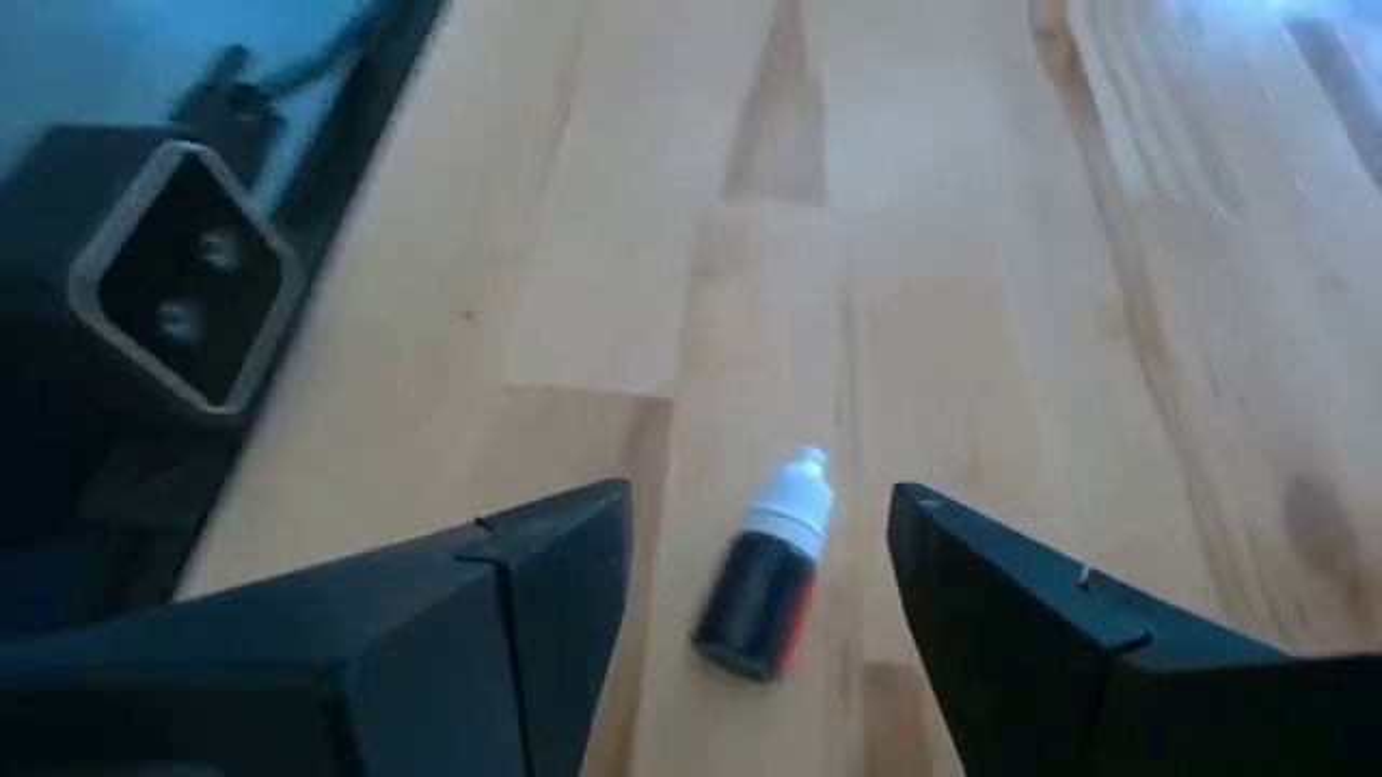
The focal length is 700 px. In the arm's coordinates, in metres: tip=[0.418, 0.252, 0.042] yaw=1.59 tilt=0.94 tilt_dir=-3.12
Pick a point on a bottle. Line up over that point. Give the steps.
Bottle: pixel (746, 633)
Spot straight below the gripper: (760, 580)
Gap right in the picture ≈ -0.003 m
Gap up in the picture ≈ -0.011 m
Picture right, in the arm's axes = (cos(yaw), sin(yaw)) = (cos(1.59), sin(1.59)) = (-0.019, 1.000)
Picture up, in the arm's axes = (-sin(yaw), cos(yaw)) = (-1.000, -0.019)
Move = gap right × picture right + gap up × picture up = -0.003 × (-0.019, 1.000) + (-0.011) × (-1.000, -0.019) = (0.011, -0.003) m
Target = tip + move = (0.418, 0.252) + (0.011, -0.003) = (0.429, 0.249) m
Distance to move = √(0.011² + (-0.003)²) = 0.011 m
Lined up before the move (within 0.02 m)? 0.011 < 0.02, so yes
